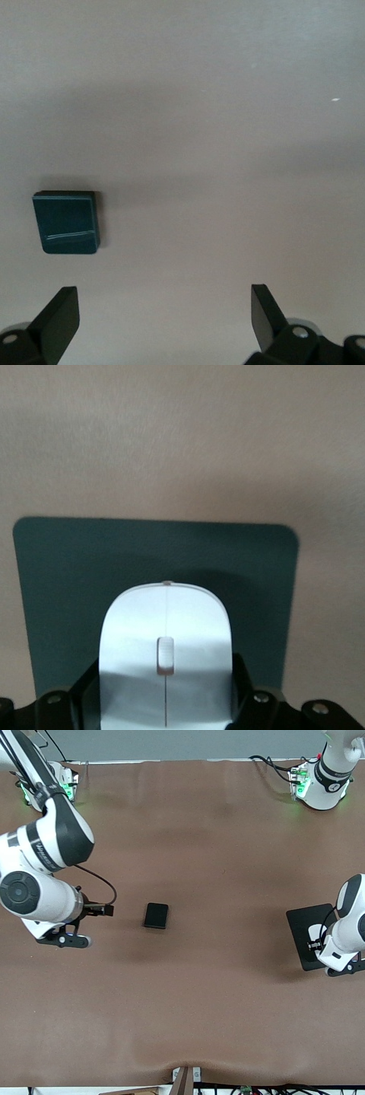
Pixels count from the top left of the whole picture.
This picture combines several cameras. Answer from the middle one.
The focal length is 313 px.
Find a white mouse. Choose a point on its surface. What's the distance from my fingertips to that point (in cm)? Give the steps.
Where the fingertips would meet: at (169, 679), depth ≈ 16.4 cm
White mouse: at (167, 647), depth ≈ 12.5 cm
Forward = object depth - fingertip depth = 12.5 - 16.4 = -3.9 cm
Right of the fingertips ≈ 0.2 cm
Down from the fingertips ≈ -2.8 cm
Total distance = √(forward² + right² + down²) = √((-3.9)² + 0.2² + (-2.8)²) = 4.8 cm
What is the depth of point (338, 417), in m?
0.150
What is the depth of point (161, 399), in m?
0.156
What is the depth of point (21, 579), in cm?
18.8
